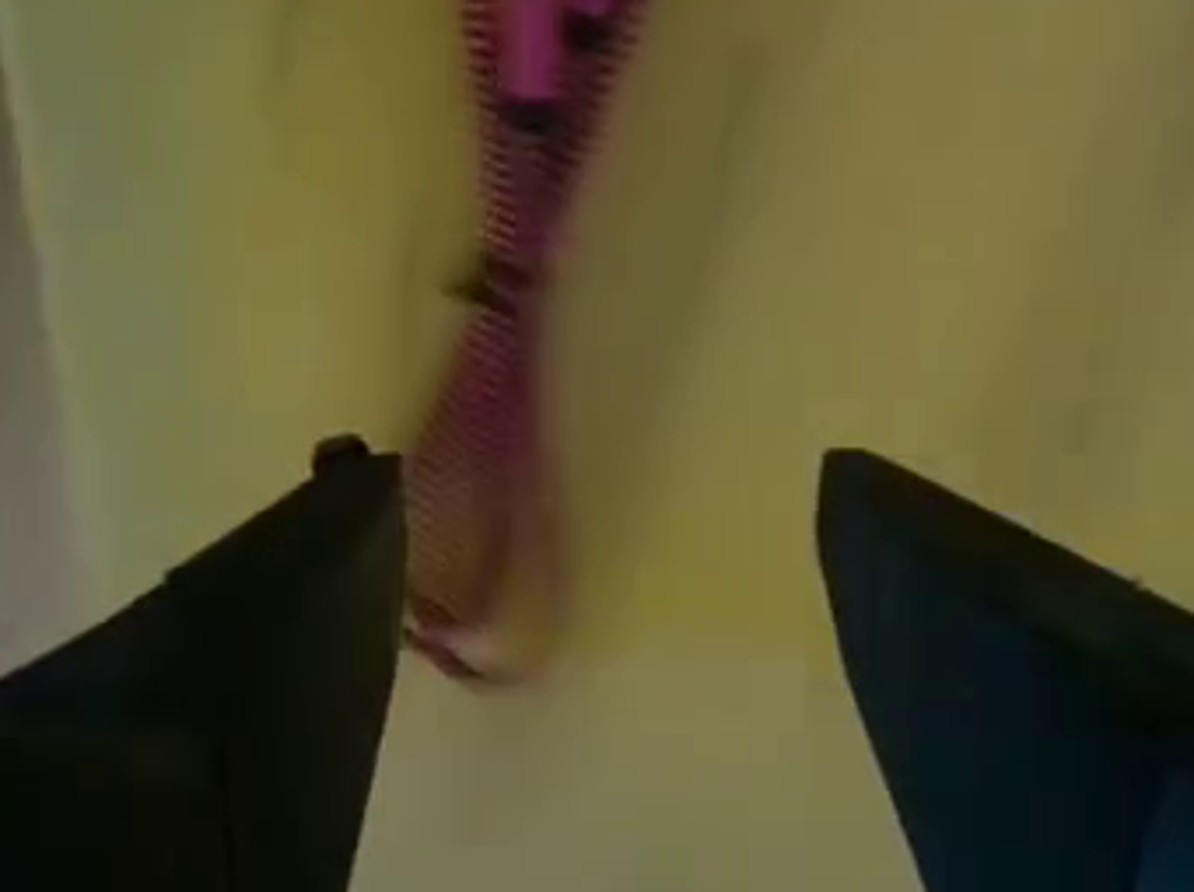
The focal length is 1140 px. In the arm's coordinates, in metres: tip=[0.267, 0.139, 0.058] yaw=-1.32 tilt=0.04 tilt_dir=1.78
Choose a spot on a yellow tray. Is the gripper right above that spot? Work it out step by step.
Yellow tray: pixel (1122, 183)
Spot straight below the gripper: (619, 279)
Error right in the picture: about 0.075 m
Error up in the picture: about 0.015 m
Picture right, in the arm's axes = (cos(yaw), sin(yaw)) = (cos(-1.32), sin(-1.32)) = (0.248, -0.969)
Picture up, in the arm's axes = (-sin(yaw), cos(yaw)) = (0.969, 0.248)
Move = error right * picture right + error up * picture up = 0.075 * (0.248, -0.969) + 0.015 * (0.969, 0.248) = (0.033, -0.069) m
Target = tip + move = (0.267, 0.139) + (0.033, -0.069) = (0.300, 0.070) m
Length of the move = sqrt(0.033^2 + (-0.069)^2) = 0.076 m
Lined up (within 0.02 m)? 0.076 >= 0.02, so no
